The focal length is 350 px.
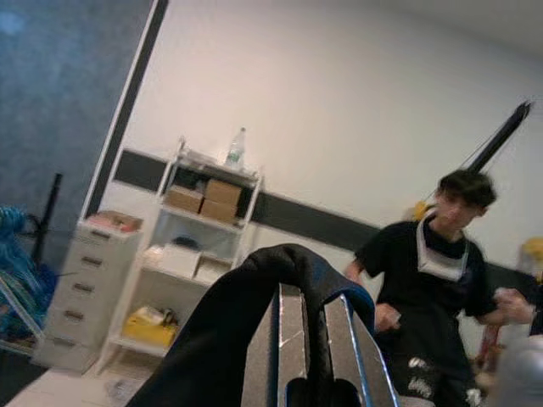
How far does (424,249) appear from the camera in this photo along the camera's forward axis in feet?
4.247

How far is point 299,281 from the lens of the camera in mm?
105

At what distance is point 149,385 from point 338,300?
0.080m

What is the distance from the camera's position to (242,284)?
11.6 centimetres

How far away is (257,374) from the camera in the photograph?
0.237 ft

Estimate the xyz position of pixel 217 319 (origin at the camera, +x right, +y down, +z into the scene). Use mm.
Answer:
(-20, 41, 120)

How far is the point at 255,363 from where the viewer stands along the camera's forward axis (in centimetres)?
7.4

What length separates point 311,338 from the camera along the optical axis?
0.082 m

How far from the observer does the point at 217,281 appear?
12.7 cm

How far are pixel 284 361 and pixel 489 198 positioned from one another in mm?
1354

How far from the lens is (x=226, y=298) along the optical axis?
0.394ft

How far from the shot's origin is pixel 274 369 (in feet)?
0.238

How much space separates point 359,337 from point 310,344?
1.1 cm

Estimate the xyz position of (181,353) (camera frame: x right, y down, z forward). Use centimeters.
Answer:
(-3.3, 5.3, 12.1)

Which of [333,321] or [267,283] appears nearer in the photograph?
[333,321]

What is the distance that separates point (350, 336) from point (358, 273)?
4.721 ft

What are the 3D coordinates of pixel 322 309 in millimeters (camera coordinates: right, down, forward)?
(12, 27, 87)

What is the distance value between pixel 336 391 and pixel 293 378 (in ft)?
0.033
